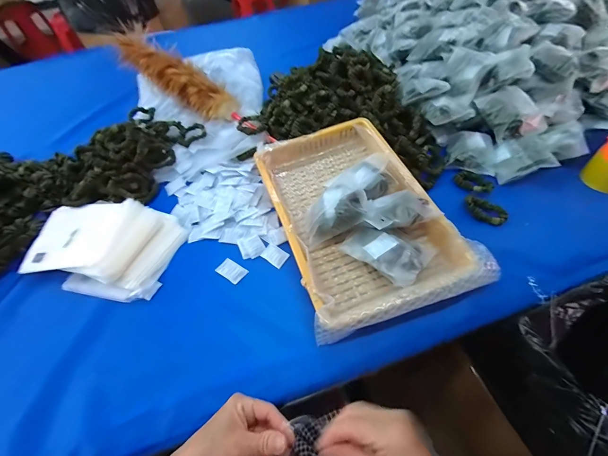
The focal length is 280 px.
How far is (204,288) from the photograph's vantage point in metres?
0.488

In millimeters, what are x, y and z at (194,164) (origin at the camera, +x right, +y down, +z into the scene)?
(-258, -150, 668)

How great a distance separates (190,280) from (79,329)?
0.192 meters

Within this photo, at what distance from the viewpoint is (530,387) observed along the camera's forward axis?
0.416 meters

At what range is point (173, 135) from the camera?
0.727m

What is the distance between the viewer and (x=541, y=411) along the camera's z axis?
0.405 metres

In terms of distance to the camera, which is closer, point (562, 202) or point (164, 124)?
point (562, 202)

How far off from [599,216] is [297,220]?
1.864 feet

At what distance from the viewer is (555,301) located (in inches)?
16.45

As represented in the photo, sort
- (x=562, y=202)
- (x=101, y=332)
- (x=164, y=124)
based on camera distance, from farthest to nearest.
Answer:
(x=164, y=124) > (x=562, y=202) > (x=101, y=332)

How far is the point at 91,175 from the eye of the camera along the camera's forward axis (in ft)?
1.955

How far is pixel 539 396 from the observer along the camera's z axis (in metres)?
0.405

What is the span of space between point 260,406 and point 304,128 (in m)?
0.535

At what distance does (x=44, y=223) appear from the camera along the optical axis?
1.877ft

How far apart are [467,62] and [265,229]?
0.593 meters

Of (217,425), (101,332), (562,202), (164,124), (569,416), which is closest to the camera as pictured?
(217,425)

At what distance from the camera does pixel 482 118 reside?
2.079 ft

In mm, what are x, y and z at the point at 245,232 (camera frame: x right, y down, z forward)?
(-113, 10, 546)

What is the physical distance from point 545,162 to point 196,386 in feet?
2.410

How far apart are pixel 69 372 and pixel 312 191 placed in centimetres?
50.0

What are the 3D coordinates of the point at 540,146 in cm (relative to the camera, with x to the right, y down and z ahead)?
(47.4, -16.3, 56.9)

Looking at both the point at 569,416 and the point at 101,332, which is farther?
the point at 101,332

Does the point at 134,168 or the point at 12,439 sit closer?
the point at 12,439
